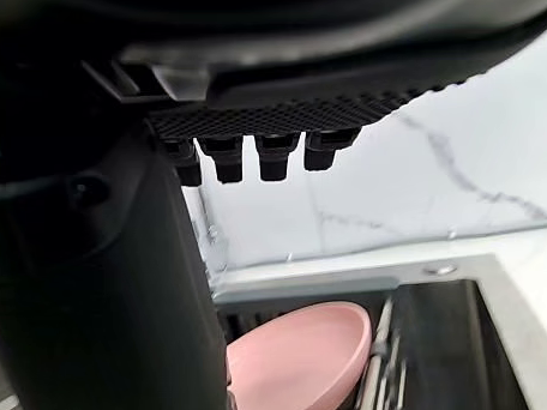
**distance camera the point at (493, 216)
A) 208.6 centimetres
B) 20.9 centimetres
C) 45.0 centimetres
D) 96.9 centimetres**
C) 45.0 centimetres

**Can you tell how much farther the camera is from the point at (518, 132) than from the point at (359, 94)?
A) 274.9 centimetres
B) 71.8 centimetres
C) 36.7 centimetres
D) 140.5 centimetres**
C) 36.7 centimetres

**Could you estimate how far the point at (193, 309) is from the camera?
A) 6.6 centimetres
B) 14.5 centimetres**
A) 6.6 centimetres

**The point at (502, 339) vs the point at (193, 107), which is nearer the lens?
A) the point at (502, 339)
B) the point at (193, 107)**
B) the point at (193, 107)

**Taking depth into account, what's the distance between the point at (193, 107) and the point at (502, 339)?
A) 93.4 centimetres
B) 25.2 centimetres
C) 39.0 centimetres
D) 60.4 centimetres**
B) 25.2 centimetres

